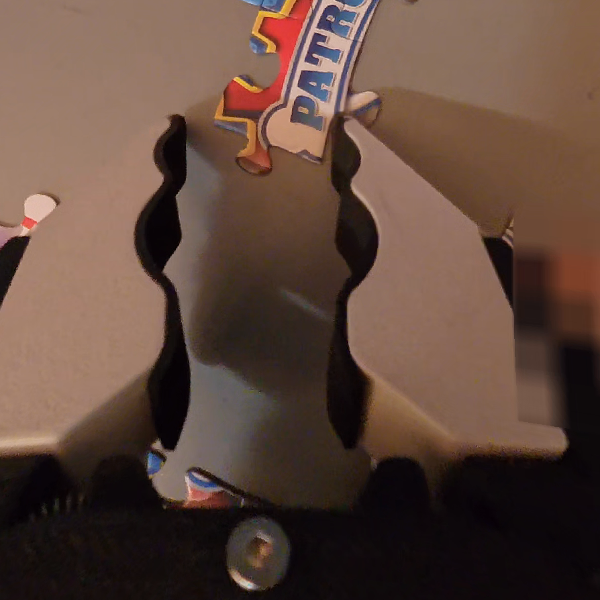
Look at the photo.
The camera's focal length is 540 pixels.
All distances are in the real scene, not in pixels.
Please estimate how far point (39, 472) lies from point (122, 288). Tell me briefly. Somewhere around 2.8 cm.
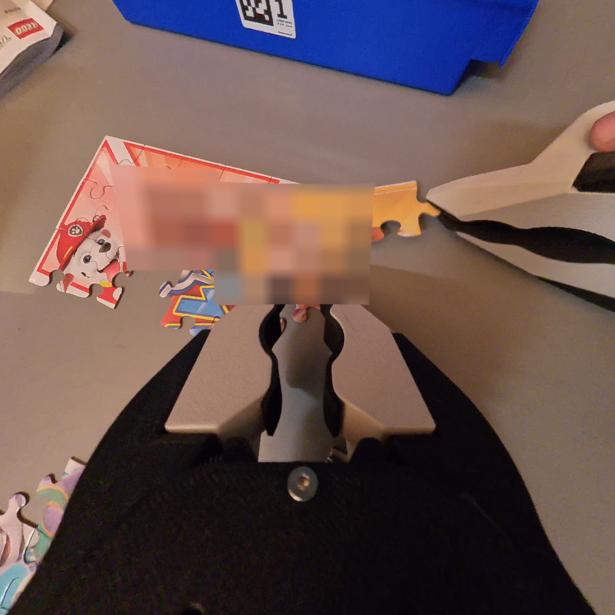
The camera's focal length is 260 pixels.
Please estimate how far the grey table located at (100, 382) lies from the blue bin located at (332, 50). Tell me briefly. Somewhere around 26.2 cm.
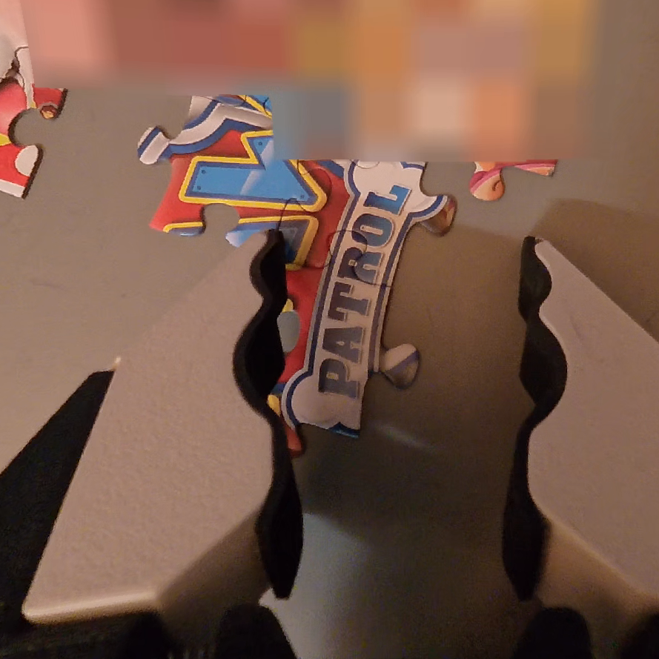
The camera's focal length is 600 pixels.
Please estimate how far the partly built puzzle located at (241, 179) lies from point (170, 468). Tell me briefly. Somewhere around 9.7 cm.
